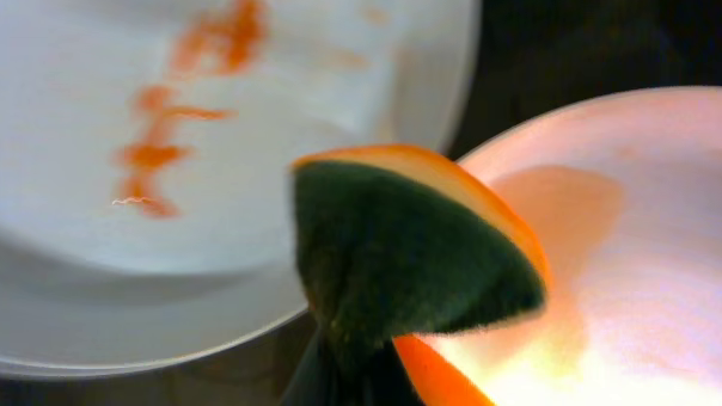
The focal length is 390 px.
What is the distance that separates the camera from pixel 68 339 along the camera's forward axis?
119mm

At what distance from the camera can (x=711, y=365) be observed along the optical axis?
116mm

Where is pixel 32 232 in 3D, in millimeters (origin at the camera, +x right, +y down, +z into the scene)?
(-107, 10, 123)

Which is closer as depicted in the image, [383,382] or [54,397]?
[383,382]

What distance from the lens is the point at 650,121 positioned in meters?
0.11

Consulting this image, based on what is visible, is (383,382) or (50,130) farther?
(50,130)

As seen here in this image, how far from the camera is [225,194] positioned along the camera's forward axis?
12.4 cm

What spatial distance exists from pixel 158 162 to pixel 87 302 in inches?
1.97

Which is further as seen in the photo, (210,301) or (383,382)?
(210,301)

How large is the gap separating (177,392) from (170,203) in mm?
60

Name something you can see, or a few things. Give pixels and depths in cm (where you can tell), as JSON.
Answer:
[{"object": "dirty plate", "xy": [151, 128], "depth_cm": 12.5}, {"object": "folded sponge", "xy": [414, 254]}]

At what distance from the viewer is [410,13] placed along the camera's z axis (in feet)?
0.40

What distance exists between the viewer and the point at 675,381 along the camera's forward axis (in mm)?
118

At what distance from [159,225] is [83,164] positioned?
0.03 m

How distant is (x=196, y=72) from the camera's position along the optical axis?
0.406 feet

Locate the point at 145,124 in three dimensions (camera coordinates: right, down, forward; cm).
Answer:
(-7.1, -2.6, 12.5)

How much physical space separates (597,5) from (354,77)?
0.260ft

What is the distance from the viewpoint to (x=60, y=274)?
123 millimetres
